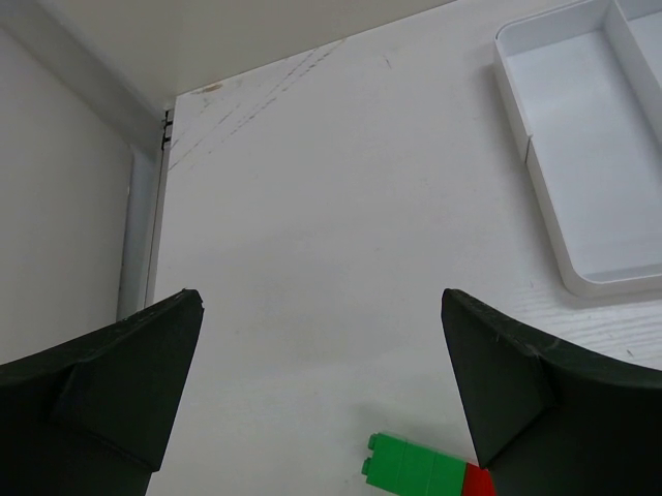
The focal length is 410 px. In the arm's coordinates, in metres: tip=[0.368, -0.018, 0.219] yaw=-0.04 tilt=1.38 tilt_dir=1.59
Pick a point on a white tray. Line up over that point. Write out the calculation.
White tray: at (577, 66)
Spot straight below the gripper: (403, 385)
Error right in the picture ~ 0.194 m
Error up in the picture ~ 0.277 m
Picture right, in the arm's axes = (cos(yaw), sin(yaw)) = (cos(-0.04), sin(-0.04)) = (0.999, -0.040)
Picture up, in the arm's axes = (-sin(yaw), cos(yaw)) = (0.040, 0.999)
Move = error right * picture right + error up * picture up = 0.194 * (0.999, -0.040) + 0.277 * (0.040, 0.999) = (0.205, 0.269) m
New position = tip + move = (0.368, -0.018) + (0.205, 0.269) = (0.573, 0.251) m
Length of the move = sqrt(0.205**2 + 0.269**2) = 0.338 m
Lined up before the move (within 0.02 m)? 0.338 >= 0.02, so no
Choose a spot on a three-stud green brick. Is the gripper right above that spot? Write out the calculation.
Three-stud green brick: at (408, 469)
Spot straight below the gripper: (403, 385)
Error right in the picture ~ 0.005 m
Error up in the picture ~ -0.059 m
Picture right, in the arm's axes = (cos(yaw), sin(yaw)) = (cos(-0.04), sin(-0.04)) = (0.999, -0.040)
Picture up, in the arm's axes = (-sin(yaw), cos(yaw)) = (0.040, 0.999)
Move = error right * picture right + error up * picture up = 0.005 * (0.999, -0.040) + (-0.059) * (0.040, 0.999) = (0.003, -0.059) m
New position = tip + move = (0.368, -0.018) + (0.003, -0.059) = (0.371, -0.077) m
Length of the move = sqrt(0.003**2 + (-0.059)**2) = 0.059 m
Lined up (within 0.02 m)? 0.059 >= 0.02, so no
